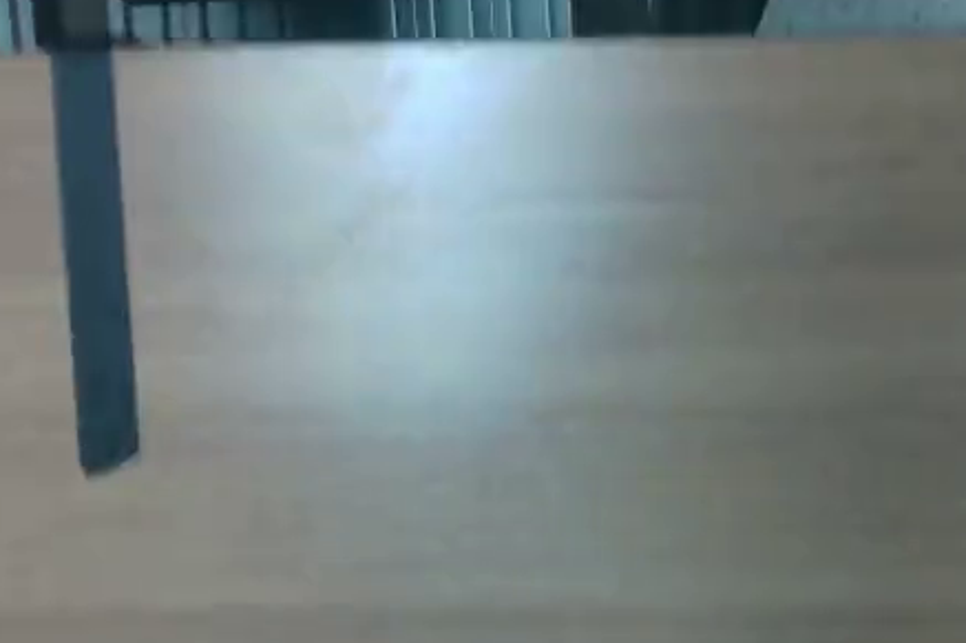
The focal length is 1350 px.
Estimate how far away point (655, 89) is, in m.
0.506
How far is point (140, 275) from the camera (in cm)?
52.0
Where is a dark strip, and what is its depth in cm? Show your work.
Location: (82, 76)
Edge pixels: (80, 54), (110, 468)
Span in pixels = √((110 − 80)² + (468 − 54)²) = 415 px
Actual span ≈ 15.6 cm
Depth = focal length × actual span ÷ span in pixels = 1350 × 15.6 ÷ 415 = 50.7 cm
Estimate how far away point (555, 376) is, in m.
0.520
